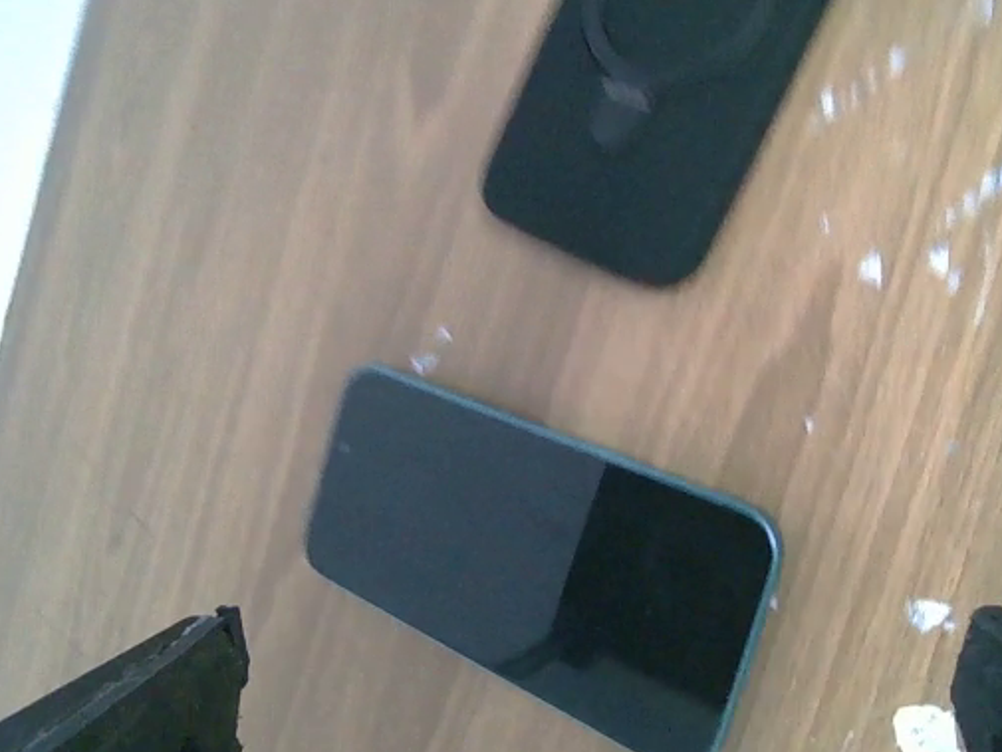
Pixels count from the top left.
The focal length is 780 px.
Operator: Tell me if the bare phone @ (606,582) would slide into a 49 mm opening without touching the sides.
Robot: no
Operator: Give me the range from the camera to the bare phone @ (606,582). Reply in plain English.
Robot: Depth: 206 mm.
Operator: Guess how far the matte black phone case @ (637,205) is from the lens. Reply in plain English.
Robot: The camera is 206 mm from the matte black phone case @ (637,205).
